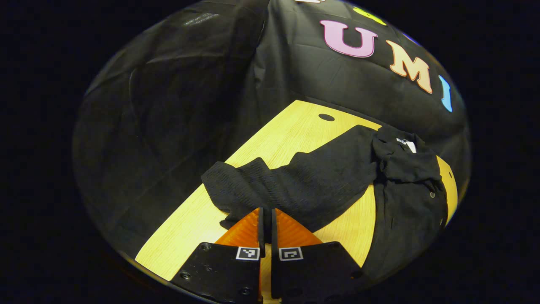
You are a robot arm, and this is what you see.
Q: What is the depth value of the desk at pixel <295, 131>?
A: About 28.8 cm from the camera.
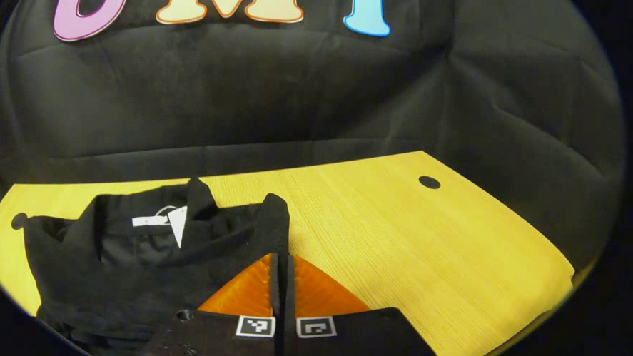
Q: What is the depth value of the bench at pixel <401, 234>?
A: About 30.8 cm from the camera.
